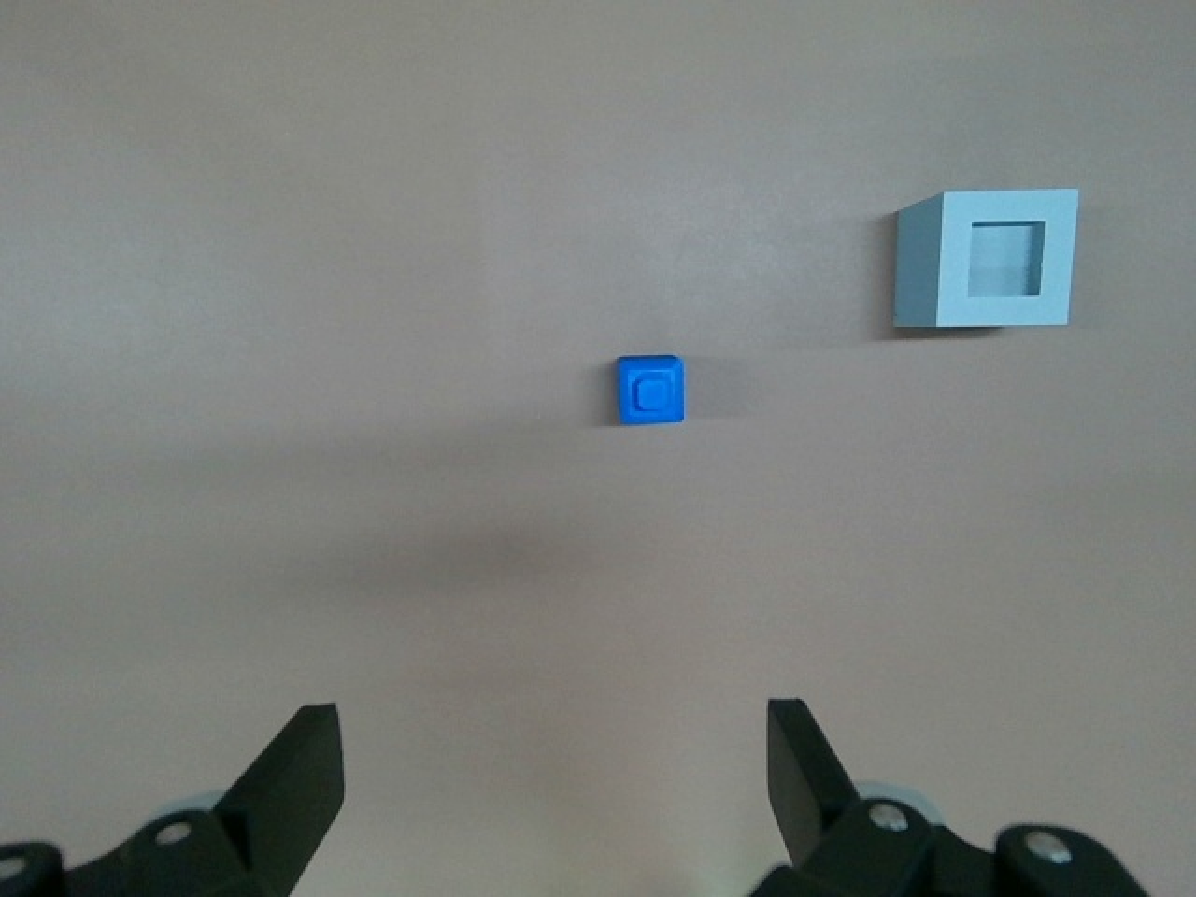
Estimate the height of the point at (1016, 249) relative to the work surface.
6.8 centimeters
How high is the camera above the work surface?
58.3 centimeters
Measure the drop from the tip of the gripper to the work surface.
43.9 centimeters
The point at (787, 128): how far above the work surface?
0.0 centimeters
